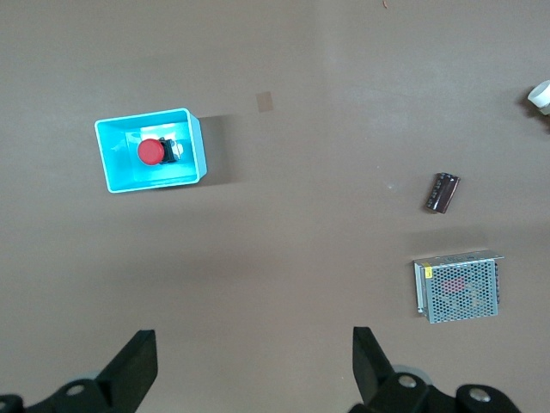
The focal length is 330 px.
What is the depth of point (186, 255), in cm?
58.9
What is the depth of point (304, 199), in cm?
55.8
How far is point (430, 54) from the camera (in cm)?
50.6
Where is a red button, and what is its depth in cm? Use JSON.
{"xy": [149, 150], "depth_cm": 47.9}
